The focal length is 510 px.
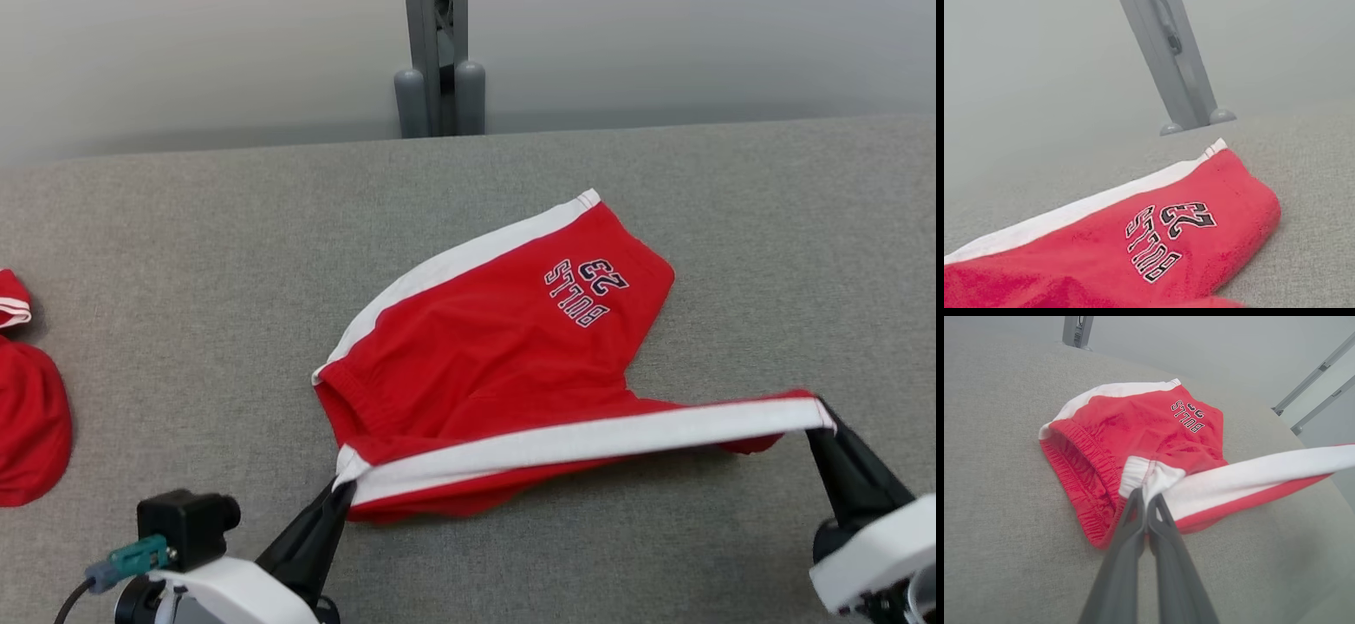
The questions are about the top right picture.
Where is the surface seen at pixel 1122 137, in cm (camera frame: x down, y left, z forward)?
(-2.1, 4.1, 82.9)

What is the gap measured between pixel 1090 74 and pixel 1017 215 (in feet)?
1.222

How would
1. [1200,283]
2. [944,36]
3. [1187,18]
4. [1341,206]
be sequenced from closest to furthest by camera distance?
1. [1200,283]
2. [1341,206]
3. [1187,18]
4. [944,36]

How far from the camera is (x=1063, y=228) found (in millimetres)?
371

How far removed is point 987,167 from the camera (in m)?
0.931

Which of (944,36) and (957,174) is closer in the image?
(944,36)

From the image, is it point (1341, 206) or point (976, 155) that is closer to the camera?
point (1341, 206)

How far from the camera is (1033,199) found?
46.2 cm

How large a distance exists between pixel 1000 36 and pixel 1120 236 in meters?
0.527

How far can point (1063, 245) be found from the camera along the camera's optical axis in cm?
35.4

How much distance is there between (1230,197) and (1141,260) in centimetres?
6.8

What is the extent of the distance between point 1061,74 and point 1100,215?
462 mm

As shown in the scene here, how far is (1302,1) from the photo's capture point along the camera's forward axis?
25.95 inches

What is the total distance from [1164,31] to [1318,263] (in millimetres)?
521

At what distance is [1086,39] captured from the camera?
0.755 m

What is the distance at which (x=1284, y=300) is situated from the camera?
0.249 meters

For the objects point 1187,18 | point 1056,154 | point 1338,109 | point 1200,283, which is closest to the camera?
point 1200,283

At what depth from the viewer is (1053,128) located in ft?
2.790

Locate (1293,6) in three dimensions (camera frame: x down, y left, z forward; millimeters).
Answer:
(-176, -175, 665)

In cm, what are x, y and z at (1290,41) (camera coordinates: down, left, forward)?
(-14.1, -17.8, 68.9)

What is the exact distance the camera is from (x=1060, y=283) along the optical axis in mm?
298

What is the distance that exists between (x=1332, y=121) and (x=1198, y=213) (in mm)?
151
